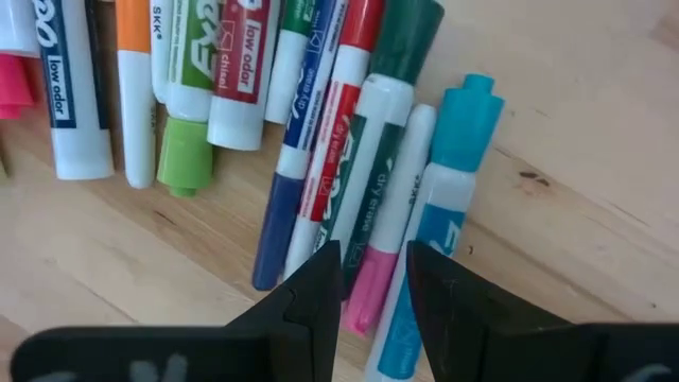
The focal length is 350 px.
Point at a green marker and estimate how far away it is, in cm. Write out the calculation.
Location: (185, 166)
Edge pixels: (168, 95), (210, 99)
Size in the image = sqrt((210 - 168)**2 + (99 - 95)**2) = 42 px
True size ~ 1.5 cm
Depth = focal length * true size / size in the image = 350 * 1.5 / 42 = 12.5 cm
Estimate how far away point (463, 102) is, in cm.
10.4
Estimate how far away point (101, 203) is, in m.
0.149
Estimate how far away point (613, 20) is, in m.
0.105
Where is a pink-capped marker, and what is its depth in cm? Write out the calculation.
Location: (362, 313)
Edge pixels: (355, 333), (430, 106)
Size in the image = sqrt((430 - 355)**2 + (333 - 106)**2) = 239 px
True size ~ 8.4 cm
Depth = focal length * true size / size in the image = 350 * 8.4 / 239 = 12.3 cm
